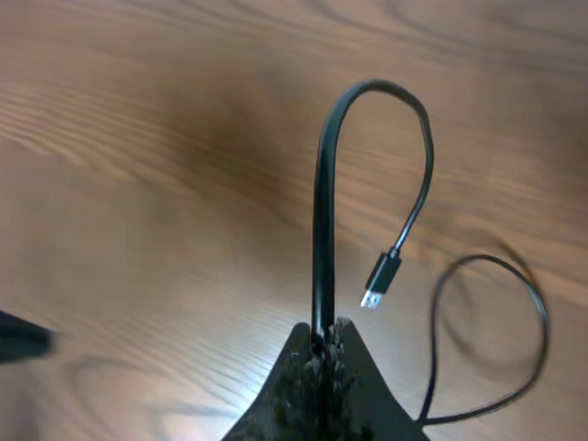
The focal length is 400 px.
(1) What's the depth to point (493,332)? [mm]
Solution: about 318 millimeters
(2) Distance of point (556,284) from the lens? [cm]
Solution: about 30.9 centimeters
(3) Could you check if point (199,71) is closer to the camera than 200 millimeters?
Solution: nope
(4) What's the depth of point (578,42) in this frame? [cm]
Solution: about 33.6 centimeters
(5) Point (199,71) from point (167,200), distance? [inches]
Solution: about 6.0 inches
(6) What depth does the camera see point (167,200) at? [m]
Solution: about 0.438 meters
